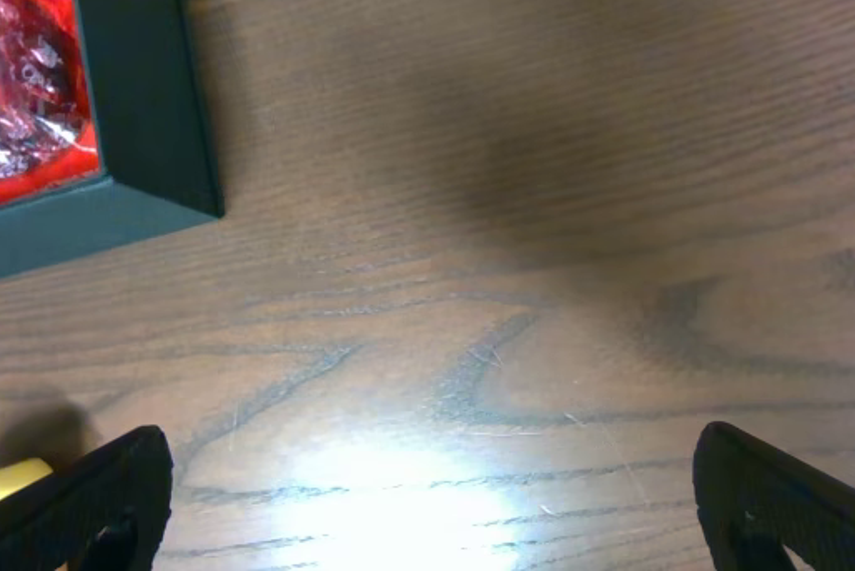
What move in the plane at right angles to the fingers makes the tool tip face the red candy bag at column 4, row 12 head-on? left by 18.1 cm, then up by 7.6 cm
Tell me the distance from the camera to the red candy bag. 22.7 cm
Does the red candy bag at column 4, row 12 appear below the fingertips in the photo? no
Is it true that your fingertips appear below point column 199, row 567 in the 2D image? no
